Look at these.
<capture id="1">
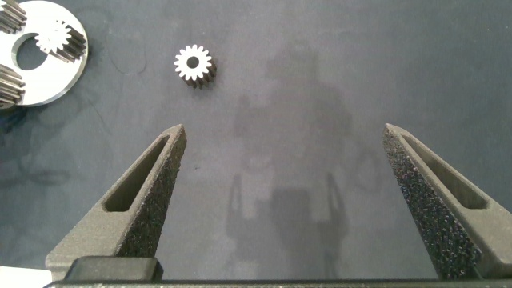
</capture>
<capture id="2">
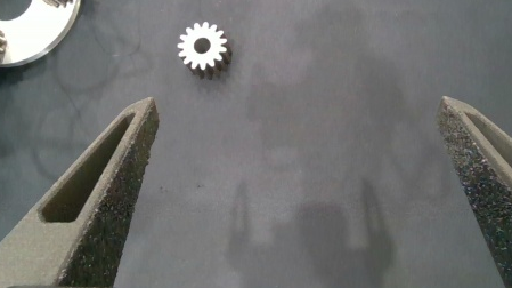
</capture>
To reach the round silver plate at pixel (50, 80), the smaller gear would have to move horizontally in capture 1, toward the left.
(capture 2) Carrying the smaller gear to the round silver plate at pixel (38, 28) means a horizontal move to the left in the frame.
